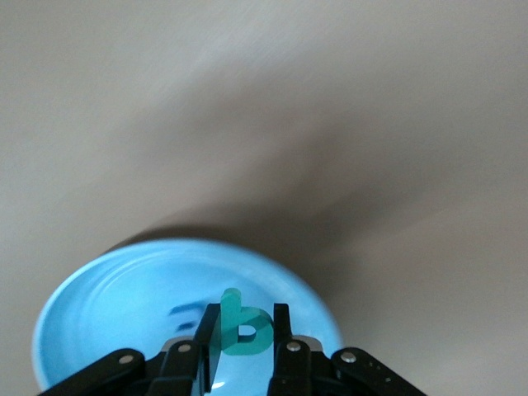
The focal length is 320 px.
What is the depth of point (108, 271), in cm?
19.4
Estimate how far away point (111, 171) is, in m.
0.185
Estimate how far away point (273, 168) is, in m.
0.188
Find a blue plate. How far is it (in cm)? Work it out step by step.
Location: (142, 296)
Opposite edges: (37, 322), (311, 289)
Apparent size = sqrt((311 - 37)^2 + (322 - 289)^2) = 276 px
Actual size: about 16.6 cm
Depth = focal length * actual size / apparent size = 320 * 16.6 / 276 = 19.2 cm
